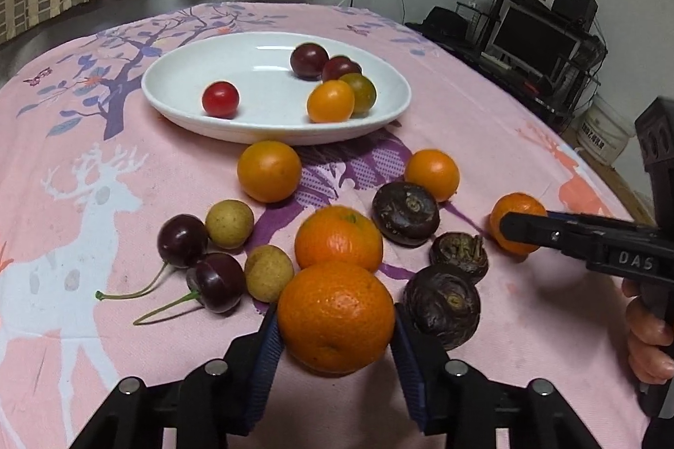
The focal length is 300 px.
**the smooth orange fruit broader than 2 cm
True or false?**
true

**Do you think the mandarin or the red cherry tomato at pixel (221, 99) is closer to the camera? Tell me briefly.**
Going with the mandarin.

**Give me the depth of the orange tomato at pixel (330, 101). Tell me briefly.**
20.7 cm.

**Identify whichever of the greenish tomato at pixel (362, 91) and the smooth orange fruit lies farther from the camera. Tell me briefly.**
I think the greenish tomato.

